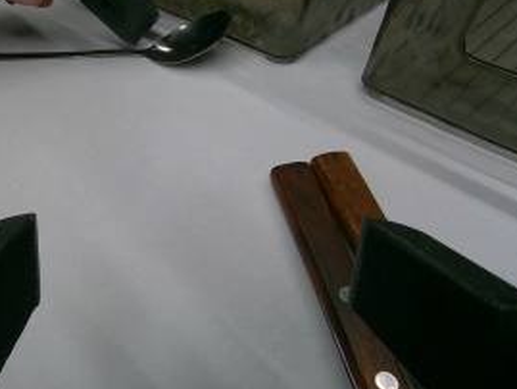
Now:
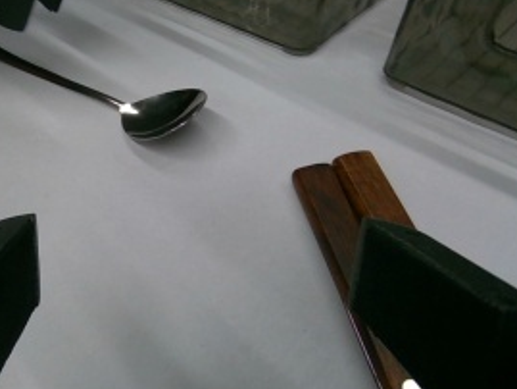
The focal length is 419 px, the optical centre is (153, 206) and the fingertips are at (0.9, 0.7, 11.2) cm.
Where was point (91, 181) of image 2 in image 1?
[69, 172]
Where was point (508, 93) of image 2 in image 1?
[479, 105]
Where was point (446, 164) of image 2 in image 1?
[420, 169]
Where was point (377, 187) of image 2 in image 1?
[354, 186]
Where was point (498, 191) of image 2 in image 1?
[469, 196]
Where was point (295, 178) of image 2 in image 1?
[273, 175]
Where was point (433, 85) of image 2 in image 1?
[409, 95]
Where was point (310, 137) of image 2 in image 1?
[289, 138]
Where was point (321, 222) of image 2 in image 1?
[298, 217]
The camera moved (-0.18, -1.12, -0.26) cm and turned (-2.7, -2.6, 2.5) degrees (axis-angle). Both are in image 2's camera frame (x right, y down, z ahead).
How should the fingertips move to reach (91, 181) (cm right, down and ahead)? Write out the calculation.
In image 1: (69, 172)
Lens distortion: small
Corrected for the turn = (69, 172) rotated by (2.7, 2.6, -2.5) degrees = (86, 156)
Shift in y = 156 - 181 = -25 px
Pixels from centre = 156 - 206 = -50 px
Depth = (focal length · move down - pixels from centre · move ahead) / shift = (419 · (-1.12) - (-50) · (-0.26)) / (-25) = (-469.28 - 13) / (-25) = -482.28 / (-25) = 19.3 cm
Right of the camera = (x - centre x) · depth / focal length = (91 - 153) · 19.3 / 419 = -2.9 cm
Down from the camera = (y - centre y) · depth / focal length = (181 - 206) · 19.3 / 419 = -1.2 cm
Offset = (right, down, depth) - fingertips = (-2.9, -1.2, 19.3) - (0.9, 0.7, 11.2) = (-3.8, -1.9, 8.1) cm
Would the fingertips close on that exact spot? no
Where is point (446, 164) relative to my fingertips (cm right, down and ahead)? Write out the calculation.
In image 1: (420, 169)
Lens distortion: small
Corrected for the turn = (420, 169) rotated by (2.7, 2.6, -2.5) degrees = (447, 135)
Shift in y = 135 - 164 = -29 px
Pixels from centre = 135 - 206 = -71 px
Depth = (focal length · move down - pixels from centre · move ahead) / shift = (419 · (-1.12) - (-71) · (-0.26)) / (-29) = (-469.28 - 18.46) / (-29) = -487.74 / (-29) = 16.8 cm
Right of the camera ≈ 11.9 cm
Down from the camera ≈ -1.7 cm
Offset = (right, down, depth) - fingertips = (11.9, -1.7, 16.8) - (0.9, 0.7, 11.2) = (11.0, -2.4, 5.6) cm
Would the fingertips close on that exact spot? no
